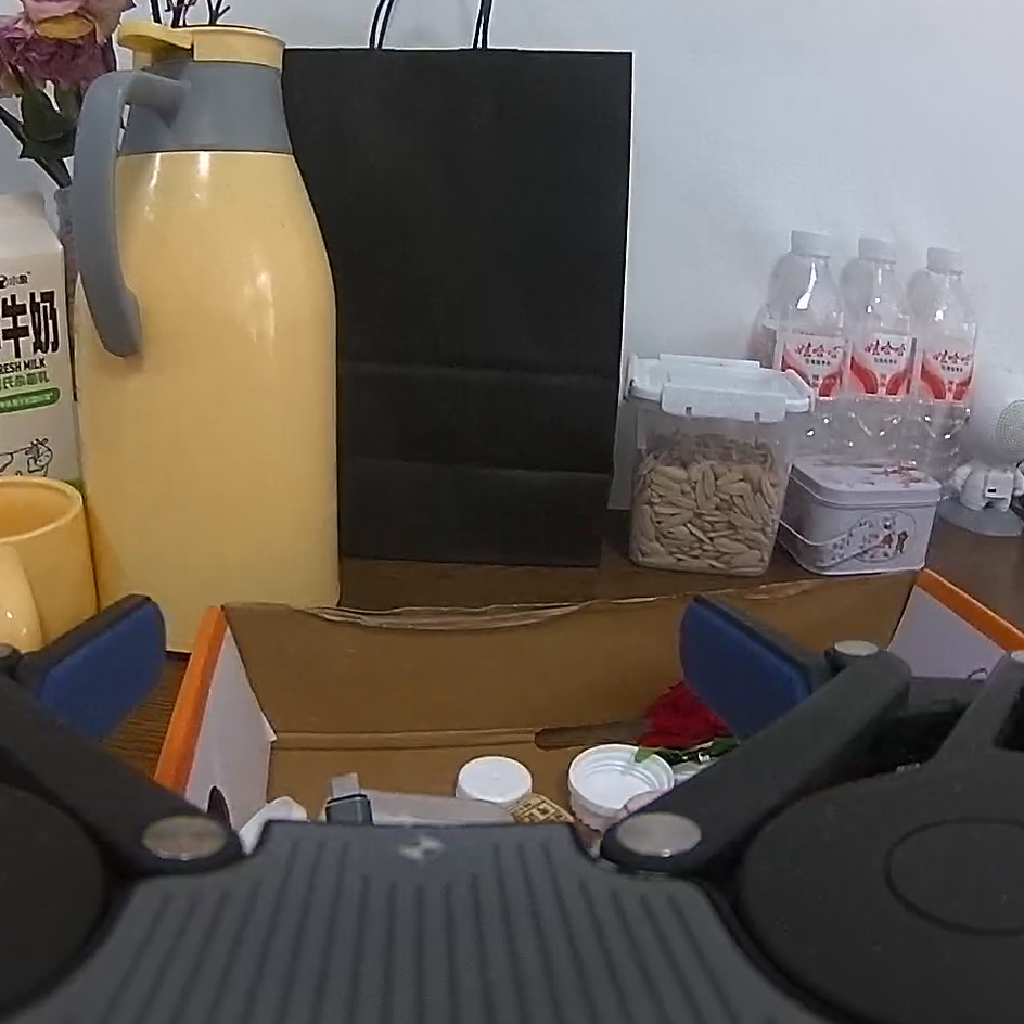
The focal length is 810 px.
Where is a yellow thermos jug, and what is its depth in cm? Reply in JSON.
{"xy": [203, 310], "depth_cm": 35.9}
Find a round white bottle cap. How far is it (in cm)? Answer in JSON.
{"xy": [486, 780], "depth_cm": 29.2}
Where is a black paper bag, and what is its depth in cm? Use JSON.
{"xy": [469, 178], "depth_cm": 48.3}
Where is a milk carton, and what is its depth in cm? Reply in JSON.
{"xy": [4, 301], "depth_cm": 44.4}
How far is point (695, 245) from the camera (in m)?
0.589
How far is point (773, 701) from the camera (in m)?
0.101
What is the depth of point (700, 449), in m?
0.486
